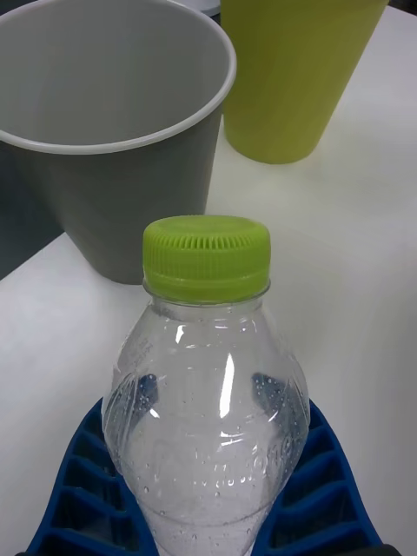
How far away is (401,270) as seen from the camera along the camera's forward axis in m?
0.444

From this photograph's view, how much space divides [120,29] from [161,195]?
0.185 metres

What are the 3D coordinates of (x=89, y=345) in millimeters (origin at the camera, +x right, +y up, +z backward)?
(-133, -74, -384)

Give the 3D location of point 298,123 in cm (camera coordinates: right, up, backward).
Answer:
(12.4, 21.2, -46.2)

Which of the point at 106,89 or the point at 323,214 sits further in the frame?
the point at 323,214

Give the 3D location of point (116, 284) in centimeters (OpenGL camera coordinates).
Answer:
(-11.2, -0.6, -42.1)

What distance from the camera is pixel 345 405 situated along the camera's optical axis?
361 mm

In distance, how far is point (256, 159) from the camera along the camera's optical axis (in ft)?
1.728

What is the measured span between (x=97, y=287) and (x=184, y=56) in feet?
0.873

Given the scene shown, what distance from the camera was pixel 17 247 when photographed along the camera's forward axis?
0.438m

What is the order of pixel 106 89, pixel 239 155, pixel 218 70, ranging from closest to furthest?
pixel 218 70 → pixel 106 89 → pixel 239 155

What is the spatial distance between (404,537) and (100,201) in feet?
1.302

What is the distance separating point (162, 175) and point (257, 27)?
233 millimetres

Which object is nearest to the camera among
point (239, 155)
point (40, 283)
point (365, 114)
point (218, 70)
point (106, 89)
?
point (218, 70)

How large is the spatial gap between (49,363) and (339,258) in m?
0.375

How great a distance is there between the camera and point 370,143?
560mm

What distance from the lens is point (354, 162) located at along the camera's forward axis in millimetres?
536

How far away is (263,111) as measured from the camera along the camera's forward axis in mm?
449

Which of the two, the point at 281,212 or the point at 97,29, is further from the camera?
the point at 281,212

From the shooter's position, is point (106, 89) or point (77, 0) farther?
point (106, 89)

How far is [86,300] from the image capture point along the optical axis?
1.344 ft

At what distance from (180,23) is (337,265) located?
1.048ft

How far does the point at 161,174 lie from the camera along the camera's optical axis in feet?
0.831
